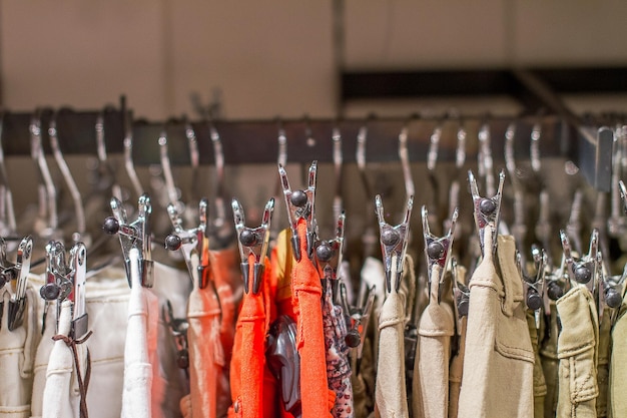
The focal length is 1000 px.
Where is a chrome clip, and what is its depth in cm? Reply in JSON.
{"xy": [300, 210], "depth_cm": 66.7}
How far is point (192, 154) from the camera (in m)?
0.833
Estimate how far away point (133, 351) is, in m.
0.667
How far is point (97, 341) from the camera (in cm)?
71.5
